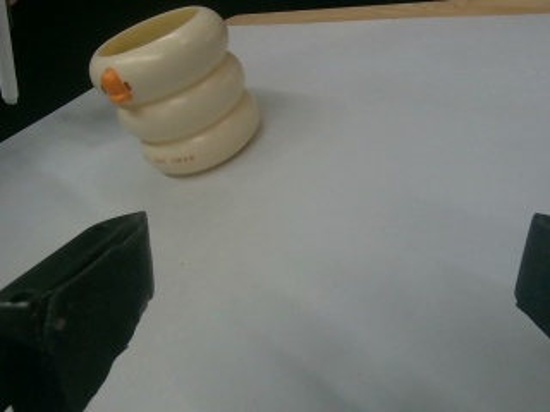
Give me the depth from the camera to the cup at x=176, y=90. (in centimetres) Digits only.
25.0

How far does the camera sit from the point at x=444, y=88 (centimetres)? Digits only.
27.3

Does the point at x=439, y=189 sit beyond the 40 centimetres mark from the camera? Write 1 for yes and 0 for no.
0

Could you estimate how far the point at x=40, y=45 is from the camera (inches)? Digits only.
22.5

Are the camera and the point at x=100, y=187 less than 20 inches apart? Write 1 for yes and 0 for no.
1

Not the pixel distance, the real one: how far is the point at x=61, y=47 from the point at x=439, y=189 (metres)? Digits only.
0.614

